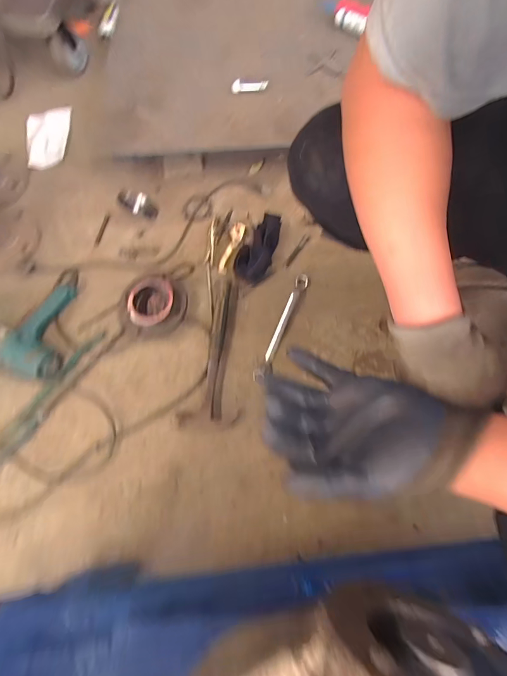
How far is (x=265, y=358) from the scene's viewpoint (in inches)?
31.33

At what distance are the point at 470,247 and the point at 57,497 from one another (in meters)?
0.90

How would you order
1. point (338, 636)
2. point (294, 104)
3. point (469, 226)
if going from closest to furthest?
point (338, 636), point (469, 226), point (294, 104)

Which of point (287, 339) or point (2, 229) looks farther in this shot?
point (2, 229)

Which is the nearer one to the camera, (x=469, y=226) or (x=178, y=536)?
(x=469, y=226)

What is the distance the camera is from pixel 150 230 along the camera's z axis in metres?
0.91

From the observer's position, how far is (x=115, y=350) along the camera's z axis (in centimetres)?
86.1

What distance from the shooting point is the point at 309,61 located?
0.82m

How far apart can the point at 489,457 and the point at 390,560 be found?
0.31m

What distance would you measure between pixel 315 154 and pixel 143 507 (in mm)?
736

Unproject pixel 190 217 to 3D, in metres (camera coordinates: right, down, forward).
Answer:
(-0.148, -0.320, 0.899)

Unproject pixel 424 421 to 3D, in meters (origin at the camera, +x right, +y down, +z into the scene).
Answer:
(0.154, 0.068, 0.318)

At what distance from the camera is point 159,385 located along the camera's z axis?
0.85m

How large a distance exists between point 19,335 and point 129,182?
0.43 meters

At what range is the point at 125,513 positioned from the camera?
81.8cm

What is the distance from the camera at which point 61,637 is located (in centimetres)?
59.1

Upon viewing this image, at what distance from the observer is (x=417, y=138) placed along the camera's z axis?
0.856 ft

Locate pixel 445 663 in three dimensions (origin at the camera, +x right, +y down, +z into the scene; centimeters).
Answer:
(13.2, 20.9, 26.7)

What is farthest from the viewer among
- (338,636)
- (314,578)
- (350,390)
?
(314,578)

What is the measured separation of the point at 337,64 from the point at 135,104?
0.50 meters

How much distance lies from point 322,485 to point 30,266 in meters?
0.92

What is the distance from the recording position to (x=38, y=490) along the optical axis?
85.0 centimetres

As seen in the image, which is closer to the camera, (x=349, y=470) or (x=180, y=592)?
(x=349, y=470)
